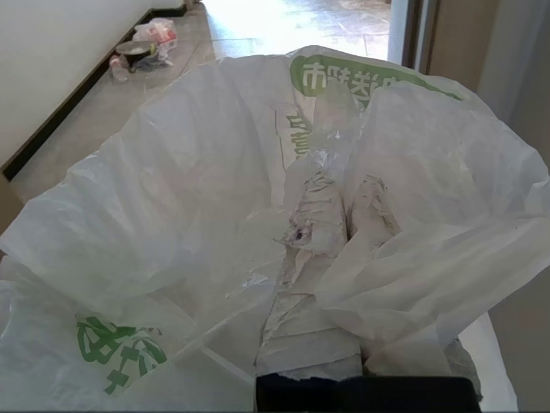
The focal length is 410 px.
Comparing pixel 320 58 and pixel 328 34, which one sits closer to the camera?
pixel 320 58

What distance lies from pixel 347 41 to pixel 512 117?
151.4 centimetres

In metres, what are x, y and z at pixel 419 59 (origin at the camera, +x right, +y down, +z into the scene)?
(0.202, -0.205, 0.555)

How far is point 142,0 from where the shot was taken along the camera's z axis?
2.28 m

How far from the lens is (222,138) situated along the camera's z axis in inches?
8.84

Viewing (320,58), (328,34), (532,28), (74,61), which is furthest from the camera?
(328,34)

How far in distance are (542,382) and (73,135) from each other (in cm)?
155.8

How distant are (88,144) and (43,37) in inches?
17.25

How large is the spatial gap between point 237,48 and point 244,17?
427mm

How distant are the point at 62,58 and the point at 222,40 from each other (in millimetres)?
750

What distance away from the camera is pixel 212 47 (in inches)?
79.33

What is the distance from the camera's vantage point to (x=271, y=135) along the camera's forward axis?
225 mm

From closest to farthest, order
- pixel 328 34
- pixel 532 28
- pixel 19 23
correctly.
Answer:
pixel 532 28
pixel 19 23
pixel 328 34

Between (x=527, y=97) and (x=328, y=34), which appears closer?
(x=527, y=97)

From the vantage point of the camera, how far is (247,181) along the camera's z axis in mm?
233

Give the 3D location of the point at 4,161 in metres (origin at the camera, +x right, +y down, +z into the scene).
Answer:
(-0.855, -0.142, 1.353)

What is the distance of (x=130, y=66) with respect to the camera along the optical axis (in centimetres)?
186.5

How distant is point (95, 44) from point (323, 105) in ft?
6.37

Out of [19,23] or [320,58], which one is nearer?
[320,58]

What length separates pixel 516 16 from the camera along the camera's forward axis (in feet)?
1.60

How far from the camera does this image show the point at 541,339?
49.8 centimetres

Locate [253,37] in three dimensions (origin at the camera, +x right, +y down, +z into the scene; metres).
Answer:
(-0.106, -0.848, 2.054)

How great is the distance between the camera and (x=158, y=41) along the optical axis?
195.2cm
